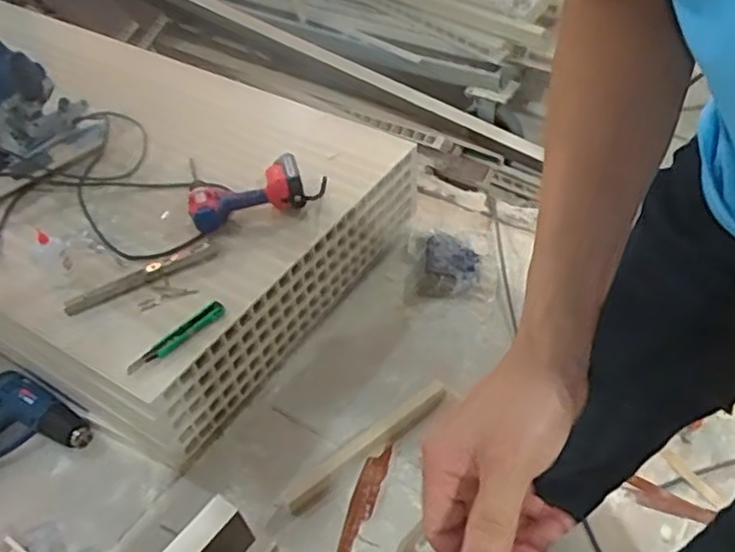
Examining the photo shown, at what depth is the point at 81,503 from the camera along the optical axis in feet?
4.127

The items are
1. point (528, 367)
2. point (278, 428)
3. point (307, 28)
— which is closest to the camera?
point (528, 367)

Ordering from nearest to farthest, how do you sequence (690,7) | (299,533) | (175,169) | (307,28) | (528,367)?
(690,7) < (528,367) < (299,533) < (175,169) < (307,28)

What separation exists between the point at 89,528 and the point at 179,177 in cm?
80.6

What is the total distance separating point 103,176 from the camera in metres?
1.575

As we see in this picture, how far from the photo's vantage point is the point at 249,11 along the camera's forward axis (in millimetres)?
2310

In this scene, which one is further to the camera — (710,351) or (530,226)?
(530,226)

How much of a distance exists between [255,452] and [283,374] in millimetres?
192

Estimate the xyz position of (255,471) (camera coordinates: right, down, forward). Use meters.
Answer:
(-0.206, 0.363, 1.274)

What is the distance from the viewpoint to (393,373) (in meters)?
1.403

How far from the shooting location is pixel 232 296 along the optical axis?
1.256m

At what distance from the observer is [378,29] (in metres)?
2.232

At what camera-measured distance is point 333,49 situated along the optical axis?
7.439 ft

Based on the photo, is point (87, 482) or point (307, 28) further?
point (307, 28)

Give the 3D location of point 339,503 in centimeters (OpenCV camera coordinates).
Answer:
(-5.0, 40.9, 122.7)

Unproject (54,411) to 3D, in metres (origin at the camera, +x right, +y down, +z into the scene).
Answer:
(-0.600, 0.261, 1.335)

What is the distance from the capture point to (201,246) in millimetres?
1351

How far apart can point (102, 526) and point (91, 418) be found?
0.243 m

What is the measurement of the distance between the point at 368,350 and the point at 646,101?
3.706 ft

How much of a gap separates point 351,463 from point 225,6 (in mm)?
1683

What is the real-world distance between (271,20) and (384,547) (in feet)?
5.839

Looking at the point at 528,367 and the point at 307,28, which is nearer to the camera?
the point at 528,367

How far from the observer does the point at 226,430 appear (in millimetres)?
1338
